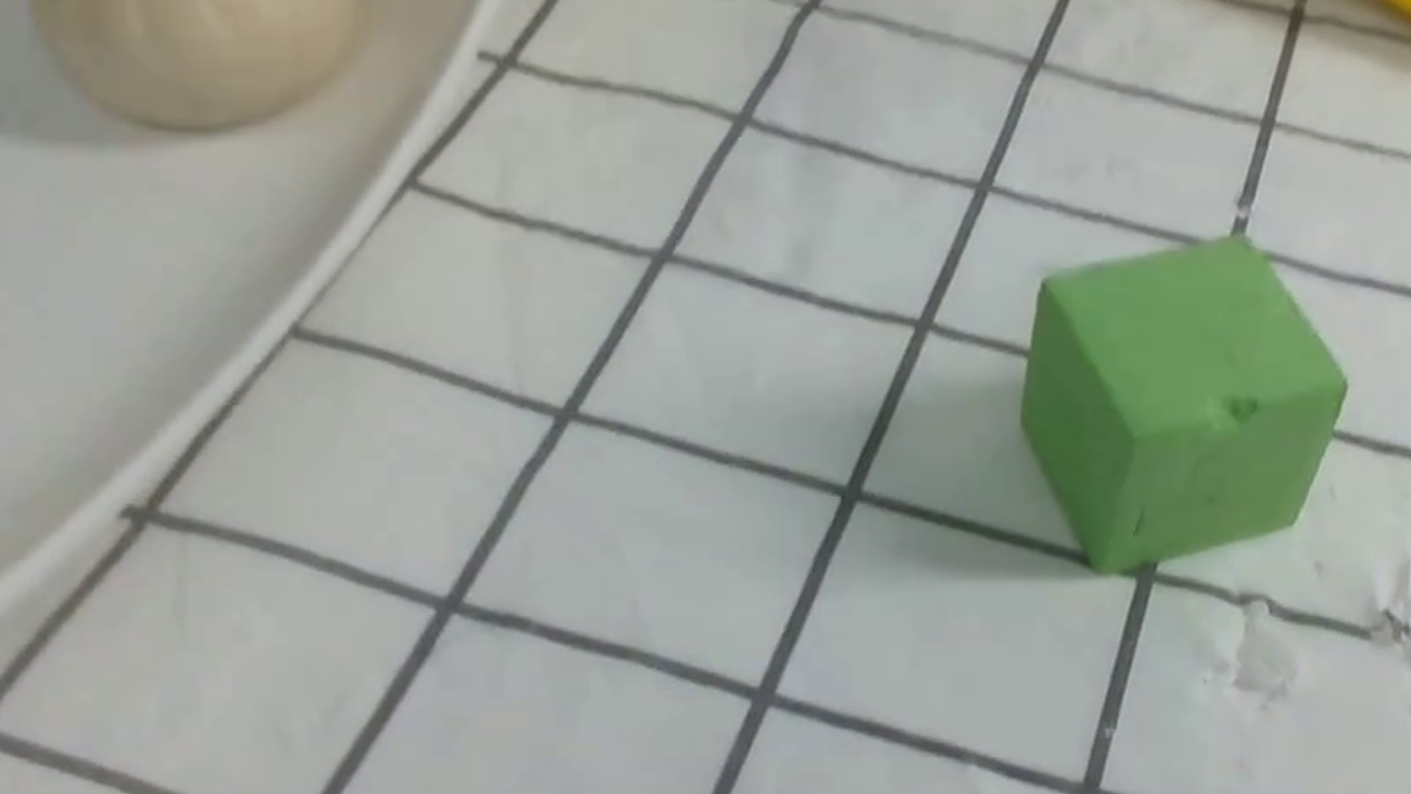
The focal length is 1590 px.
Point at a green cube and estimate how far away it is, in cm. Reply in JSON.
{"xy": [1184, 379], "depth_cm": 22.5}
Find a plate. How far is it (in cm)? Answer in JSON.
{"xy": [58, 264], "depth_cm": 26.3}
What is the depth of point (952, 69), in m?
0.324
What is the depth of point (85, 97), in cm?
28.7
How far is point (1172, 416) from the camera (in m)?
0.221
